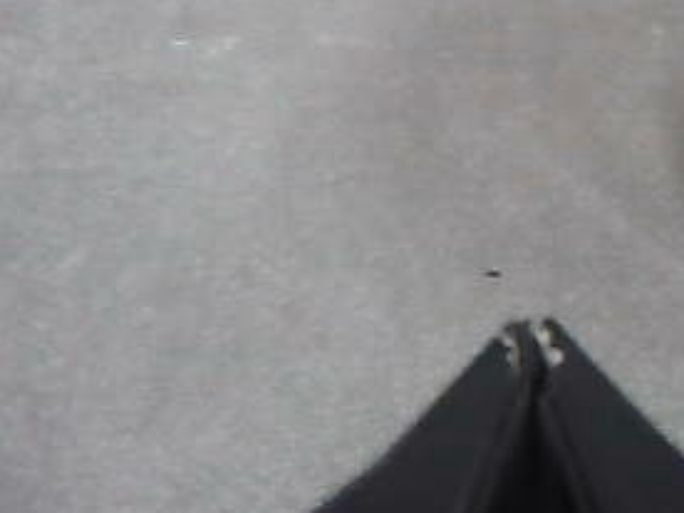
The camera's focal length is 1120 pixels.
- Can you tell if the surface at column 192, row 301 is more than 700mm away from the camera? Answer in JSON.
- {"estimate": false}
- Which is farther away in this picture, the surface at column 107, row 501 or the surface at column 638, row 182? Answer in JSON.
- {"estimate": "surface at column 638, row 182"}
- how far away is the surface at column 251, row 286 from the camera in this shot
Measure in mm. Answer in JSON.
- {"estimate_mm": 312}
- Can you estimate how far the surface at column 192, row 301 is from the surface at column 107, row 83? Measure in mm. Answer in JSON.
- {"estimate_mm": 117}
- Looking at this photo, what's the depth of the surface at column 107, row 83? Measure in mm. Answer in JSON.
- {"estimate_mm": 395}
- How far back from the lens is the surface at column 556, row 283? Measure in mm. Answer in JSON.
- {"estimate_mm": 301}
